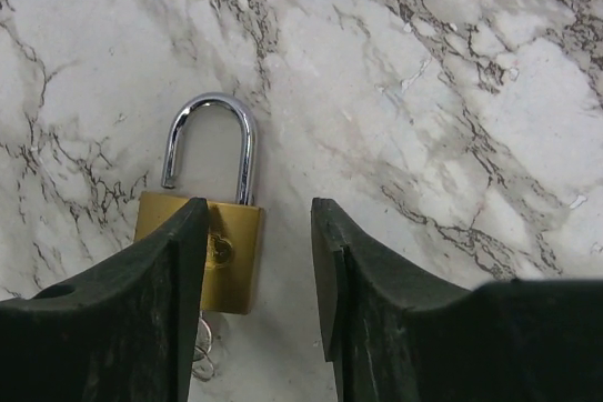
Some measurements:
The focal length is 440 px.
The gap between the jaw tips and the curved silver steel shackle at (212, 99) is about 5.5 centimetres.
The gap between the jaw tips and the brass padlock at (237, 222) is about 1.7 centimetres.
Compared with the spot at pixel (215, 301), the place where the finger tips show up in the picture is higher.
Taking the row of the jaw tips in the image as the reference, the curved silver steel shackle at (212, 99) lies above it.
